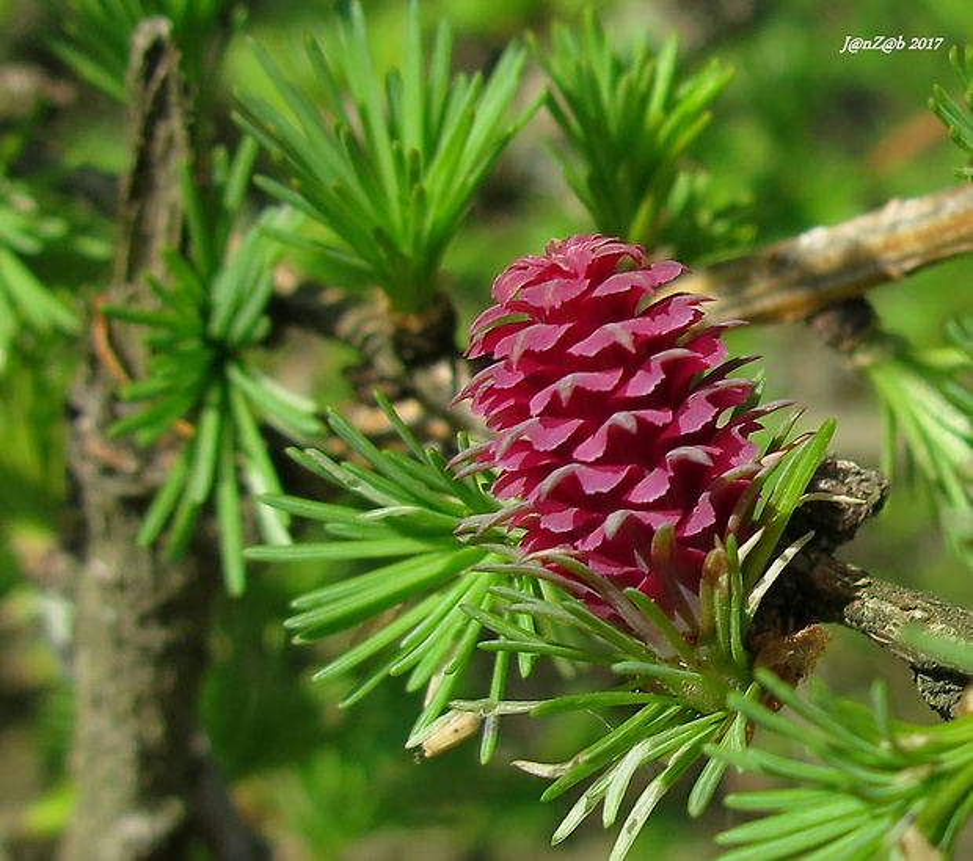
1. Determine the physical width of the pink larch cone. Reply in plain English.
Something like 1.7 centimeters.
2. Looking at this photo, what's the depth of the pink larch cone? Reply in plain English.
Close to 9.5 centimeters.
